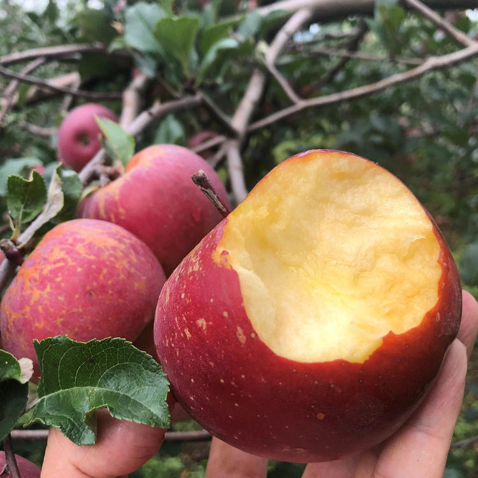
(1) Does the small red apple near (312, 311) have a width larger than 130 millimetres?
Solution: no
